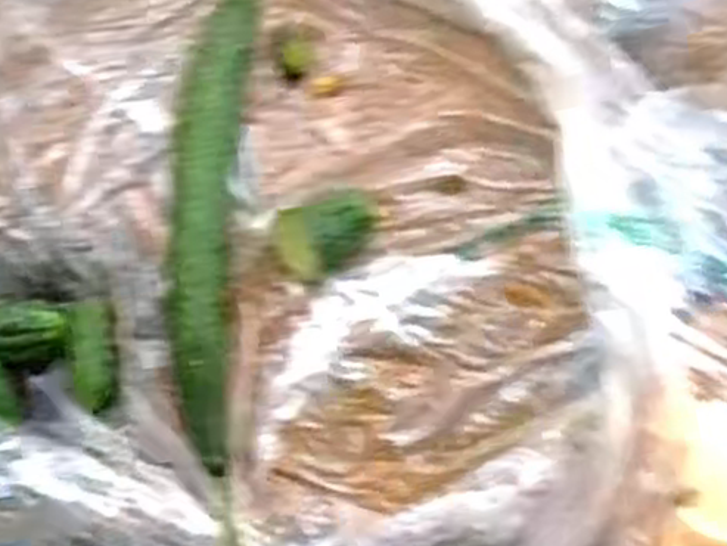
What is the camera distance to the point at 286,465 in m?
0.533

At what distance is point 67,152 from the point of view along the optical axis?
1.923 feet

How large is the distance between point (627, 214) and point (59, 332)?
0.964 ft

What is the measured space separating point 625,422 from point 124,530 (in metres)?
0.240

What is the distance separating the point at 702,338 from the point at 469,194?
154mm

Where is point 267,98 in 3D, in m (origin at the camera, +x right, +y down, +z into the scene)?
(-0.054, -0.098, 0.616)

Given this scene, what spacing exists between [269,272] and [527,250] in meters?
0.138

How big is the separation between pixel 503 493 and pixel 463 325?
8.8cm

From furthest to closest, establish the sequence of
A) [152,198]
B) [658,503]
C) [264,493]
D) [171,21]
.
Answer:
[171,21], [152,198], [264,493], [658,503]

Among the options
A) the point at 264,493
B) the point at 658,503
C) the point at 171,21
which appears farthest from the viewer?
the point at 171,21

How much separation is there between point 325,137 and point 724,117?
211 millimetres

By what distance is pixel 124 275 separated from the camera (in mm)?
556

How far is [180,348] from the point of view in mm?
531

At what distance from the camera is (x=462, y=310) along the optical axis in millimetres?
562

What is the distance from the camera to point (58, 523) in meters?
0.512

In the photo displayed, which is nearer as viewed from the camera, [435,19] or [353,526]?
[353,526]

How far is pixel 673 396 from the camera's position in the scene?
0.495 metres

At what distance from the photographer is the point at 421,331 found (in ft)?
1.836

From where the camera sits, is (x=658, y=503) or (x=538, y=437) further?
(x=538, y=437)

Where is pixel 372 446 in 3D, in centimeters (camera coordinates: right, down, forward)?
(0.4, 8.7, 54.2)

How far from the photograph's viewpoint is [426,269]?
0.567 meters

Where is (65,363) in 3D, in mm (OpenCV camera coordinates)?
(-154, 47, 553)

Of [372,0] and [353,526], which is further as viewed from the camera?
[372,0]
